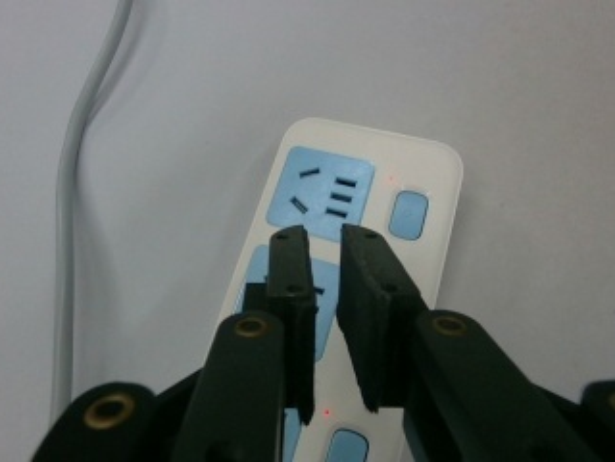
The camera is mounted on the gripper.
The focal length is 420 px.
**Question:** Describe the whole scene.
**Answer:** A white power strip with blue socket panels and blue switches lies on a plain, pale surface. A black gripper with two fingers reaches in from the bottom and covers part of it. A pale grey cable runs along the left side.

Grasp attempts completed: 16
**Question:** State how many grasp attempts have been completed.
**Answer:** 16 grasp attempts have been completed.

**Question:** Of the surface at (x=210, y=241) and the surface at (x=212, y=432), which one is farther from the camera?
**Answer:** the surface at (x=210, y=241)

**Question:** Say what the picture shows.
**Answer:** A black gripper is positioned over a white power strip with blue sockets and switches, with a cable lying to the left.

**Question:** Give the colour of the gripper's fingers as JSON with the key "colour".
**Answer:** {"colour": "black"}

